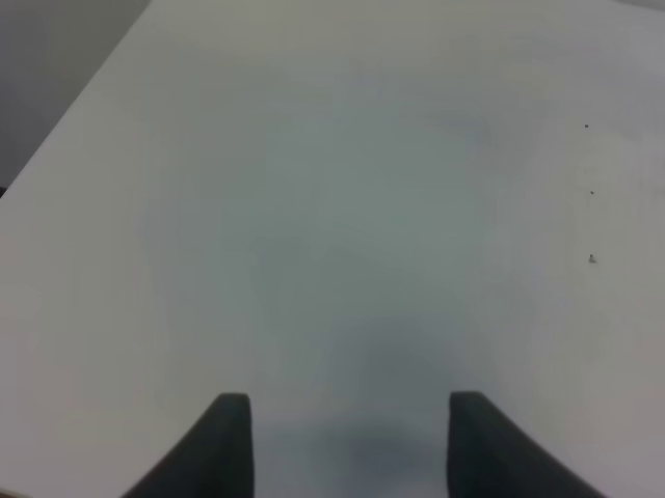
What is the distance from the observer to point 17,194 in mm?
496

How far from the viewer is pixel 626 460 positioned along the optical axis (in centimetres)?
39.0

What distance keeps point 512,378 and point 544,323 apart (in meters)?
0.050

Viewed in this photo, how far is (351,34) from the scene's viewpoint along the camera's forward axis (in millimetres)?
611

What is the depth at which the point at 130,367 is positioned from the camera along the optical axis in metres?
0.418

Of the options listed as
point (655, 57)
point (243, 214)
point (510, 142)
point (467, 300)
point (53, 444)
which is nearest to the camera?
point (53, 444)

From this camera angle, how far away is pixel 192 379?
0.414m

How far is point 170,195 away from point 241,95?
0.122 metres

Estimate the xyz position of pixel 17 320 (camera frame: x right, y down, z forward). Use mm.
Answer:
(-215, 51, 436)

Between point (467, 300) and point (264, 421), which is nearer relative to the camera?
point (264, 421)

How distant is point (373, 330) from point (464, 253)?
96 millimetres

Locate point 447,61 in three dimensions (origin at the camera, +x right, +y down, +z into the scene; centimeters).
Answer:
(10.8, -17.1, 59.1)

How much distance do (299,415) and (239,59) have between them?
344mm

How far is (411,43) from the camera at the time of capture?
606 mm

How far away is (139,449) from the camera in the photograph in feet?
1.275

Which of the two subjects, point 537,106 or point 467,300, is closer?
point 467,300

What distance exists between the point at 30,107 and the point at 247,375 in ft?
2.295

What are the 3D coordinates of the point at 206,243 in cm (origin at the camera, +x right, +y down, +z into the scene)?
(-9.3, -0.2, 47.3)

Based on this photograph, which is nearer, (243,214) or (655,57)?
(243,214)

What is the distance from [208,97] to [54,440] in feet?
1.013

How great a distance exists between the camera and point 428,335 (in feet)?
1.424

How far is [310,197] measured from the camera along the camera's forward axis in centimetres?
49.9

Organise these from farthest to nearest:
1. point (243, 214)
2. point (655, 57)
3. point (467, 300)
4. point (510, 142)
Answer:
point (655, 57)
point (510, 142)
point (243, 214)
point (467, 300)
